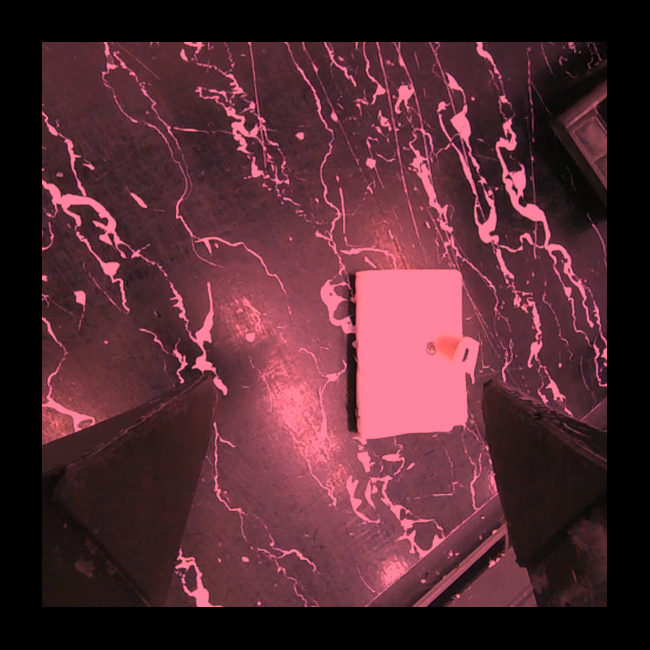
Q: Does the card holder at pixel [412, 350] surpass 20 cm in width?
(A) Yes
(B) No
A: (B) No
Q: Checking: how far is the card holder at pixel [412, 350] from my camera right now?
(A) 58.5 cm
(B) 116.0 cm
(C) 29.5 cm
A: (C) 29.5 cm
